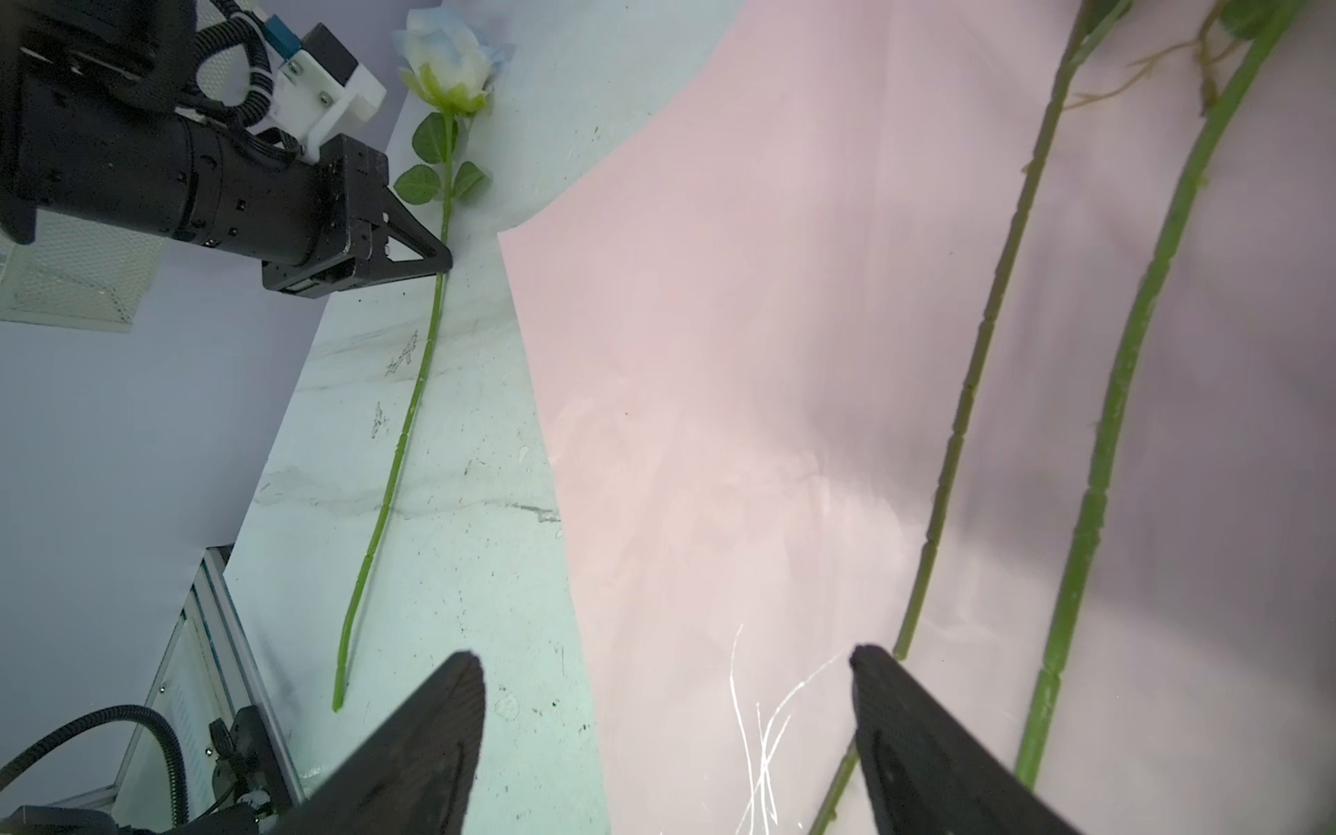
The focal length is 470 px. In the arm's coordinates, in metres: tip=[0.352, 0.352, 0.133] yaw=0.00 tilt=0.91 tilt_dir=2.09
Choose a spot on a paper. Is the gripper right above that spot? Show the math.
Paper: at (749, 285)
Going straight down, the gripper lands at: (805, 613)
Offset right in the picture ≈ -0.012 m
Offset up in the picture ≈ 0.136 m
Picture right, in the arm's axes = (cos(yaw), sin(yaw)) = (cos(0.00), sin(0.00)) = (1.000, 0.000)
Picture up, in the arm's axes = (-sin(yaw), cos(yaw)) = (0.000, 1.000)
Move = offset right · picture right + offset up · picture up = -0.012 · (1.000, 0.000) + 0.136 · (0.000, 1.000) = (-0.012, 0.136) m
New position = tip + move = (0.352, 0.352) + (-0.012, 0.136) = (0.340, 0.488) m
Length of the move = √((-0.012)² + 0.136²) = 0.137 m
Lined up (within 0.02 m)? 0.137 ≥ 0.02, so no
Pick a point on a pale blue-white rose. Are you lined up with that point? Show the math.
Pale blue-white rose: at (447, 56)
Going straight down, the gripper lands at: (805, 613)
Offset right in the picture ≈ -0.217 m
Offset up in the picture ≈ 0.359 m
Picture right, in the arm's axes = (cos(yaw), sin(yaw)) = (cos(0.00), sin(0.00)) = (1.000, 0.000)
Picture up, in the arm's axes = (-sin(yaw), cos(yaw)) = (0.000, 1.000)
Move = offset right · picture right + offset up · picture up = -0.217 · (1.000, 0.000) + 0.359 · (0.000, 1.000) = (-0.217, 0.359) m
New position = tip + move = (0.352, 0.352) + (-0.217, 0.359) = (0.135, 0.711) m
Length of the move = √((-0.217)² + 0.359²) = 0.419 m
Lined up (within 0.02 m)? 0.419 ≥ 0.02, so no
